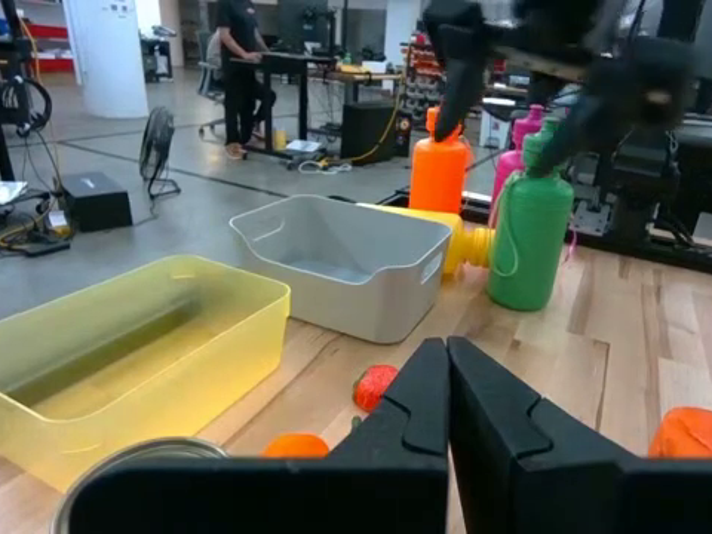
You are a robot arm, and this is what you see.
A hand reaching in from which edge of the photo is less likely to knock the green plastic squeeze bottle at 536,206, left or right?
1) left 2) right
1
Drag the green plastic squeeze bottle at 536,206 horizontally toward the nearest side edge of the frame. Which of its sides is at the back, left or right?
1) left 2) right
1
